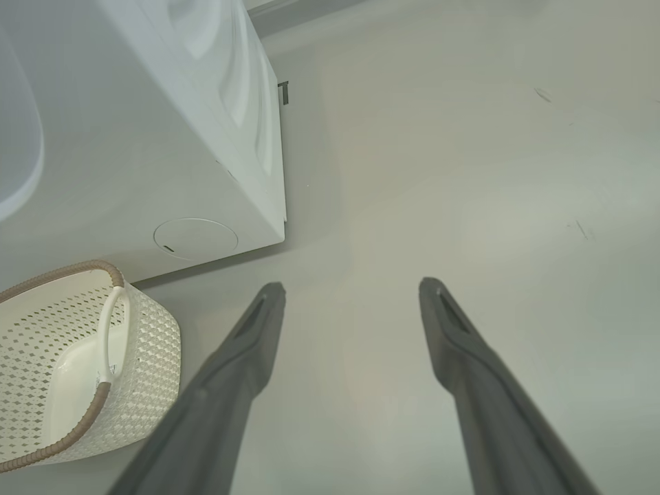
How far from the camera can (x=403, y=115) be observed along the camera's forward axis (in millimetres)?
608

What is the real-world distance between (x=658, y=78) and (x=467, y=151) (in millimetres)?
335

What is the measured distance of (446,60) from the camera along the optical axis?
64.6 centimetres

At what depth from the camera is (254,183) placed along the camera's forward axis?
1.460 feet

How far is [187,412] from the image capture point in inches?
2.54

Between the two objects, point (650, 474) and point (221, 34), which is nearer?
point (650, 474)

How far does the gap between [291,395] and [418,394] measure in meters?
0.16

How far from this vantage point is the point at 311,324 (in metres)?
0.47

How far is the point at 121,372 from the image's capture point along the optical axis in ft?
1.23

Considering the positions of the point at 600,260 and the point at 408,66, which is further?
the point at 408,66

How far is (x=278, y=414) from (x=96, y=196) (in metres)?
0.33

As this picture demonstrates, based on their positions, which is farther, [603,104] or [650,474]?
[603,104]

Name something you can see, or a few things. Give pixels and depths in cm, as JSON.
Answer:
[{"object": "cream basket", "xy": [141, 343], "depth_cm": 41.6}, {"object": "white washing machine", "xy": [141, 137], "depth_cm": 33.3}]

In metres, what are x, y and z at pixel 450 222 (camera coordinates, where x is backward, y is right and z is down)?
(-0.481, 0.175, -0.036)

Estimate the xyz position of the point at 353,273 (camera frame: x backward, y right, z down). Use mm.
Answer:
(-487, 35, 38)

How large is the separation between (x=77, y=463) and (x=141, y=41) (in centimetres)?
55.1

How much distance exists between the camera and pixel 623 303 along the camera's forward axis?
0.37 m

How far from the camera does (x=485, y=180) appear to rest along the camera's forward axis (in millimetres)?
497
